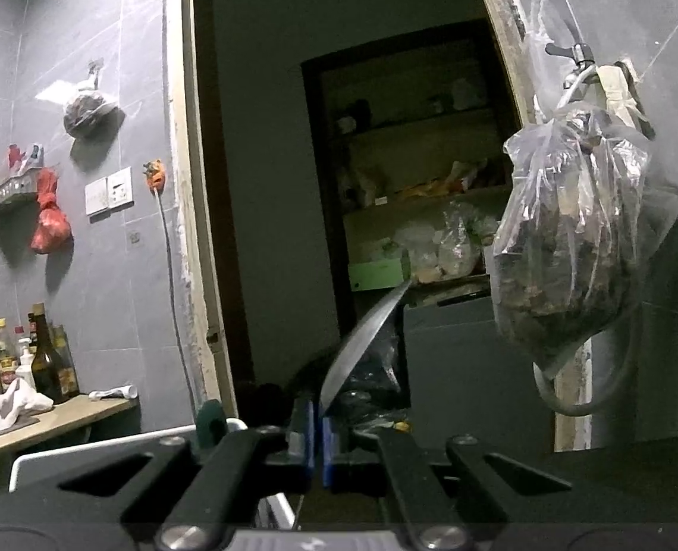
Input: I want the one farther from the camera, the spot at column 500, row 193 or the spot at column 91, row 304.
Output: The spot at column 500, row 193.
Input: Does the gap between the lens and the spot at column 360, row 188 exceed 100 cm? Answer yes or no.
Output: Yes.
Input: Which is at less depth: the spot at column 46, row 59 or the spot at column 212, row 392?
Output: The spot at column 212, row 392.
